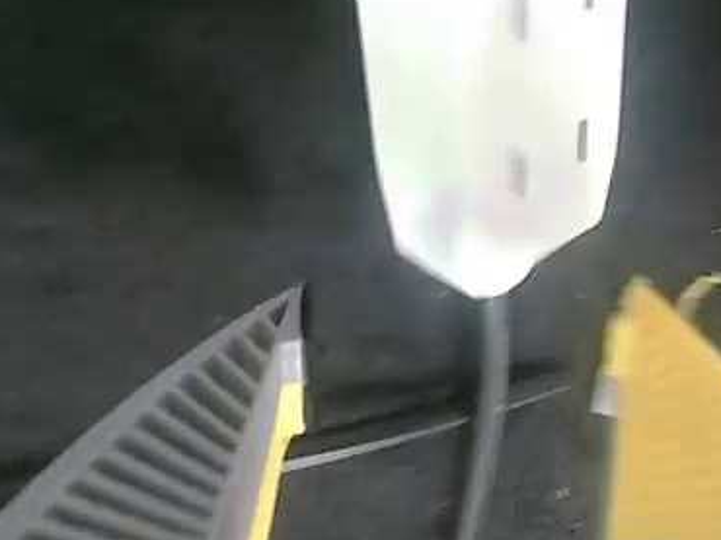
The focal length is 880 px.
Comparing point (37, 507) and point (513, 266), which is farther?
point (513, 266)

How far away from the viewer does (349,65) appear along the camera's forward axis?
0.417 ft

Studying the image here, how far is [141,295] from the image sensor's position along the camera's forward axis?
0.141 m

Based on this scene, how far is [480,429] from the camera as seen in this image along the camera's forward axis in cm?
16.9

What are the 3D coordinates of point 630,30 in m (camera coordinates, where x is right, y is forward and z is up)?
(0.041, 0.131, 0.036)

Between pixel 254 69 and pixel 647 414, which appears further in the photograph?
pixel 254 69

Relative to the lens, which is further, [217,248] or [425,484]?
[425,484]

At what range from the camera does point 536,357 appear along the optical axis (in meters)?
0.163

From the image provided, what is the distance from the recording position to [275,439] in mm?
110

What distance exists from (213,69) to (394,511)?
0.095 meters

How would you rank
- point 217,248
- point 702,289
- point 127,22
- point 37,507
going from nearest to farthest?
point 37,507
point 127,22
point 217,248
point 702,289

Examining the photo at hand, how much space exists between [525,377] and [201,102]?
0.259 feet

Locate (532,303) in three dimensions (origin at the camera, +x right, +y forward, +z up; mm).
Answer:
(31, 157, -6)

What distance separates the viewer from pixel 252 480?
10.3cm

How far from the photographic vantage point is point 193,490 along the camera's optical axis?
9.4 centimetres

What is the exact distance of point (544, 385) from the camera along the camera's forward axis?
16.7cm

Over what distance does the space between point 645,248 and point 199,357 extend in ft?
0.272

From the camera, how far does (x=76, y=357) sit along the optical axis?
0.478ft

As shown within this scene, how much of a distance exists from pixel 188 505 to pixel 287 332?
1.19 inches

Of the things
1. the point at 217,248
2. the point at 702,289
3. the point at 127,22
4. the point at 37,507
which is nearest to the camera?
the point at 37,507

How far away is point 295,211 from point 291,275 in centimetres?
1.2

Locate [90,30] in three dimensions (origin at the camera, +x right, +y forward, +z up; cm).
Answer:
(-3.6, 11.8, 3.2)
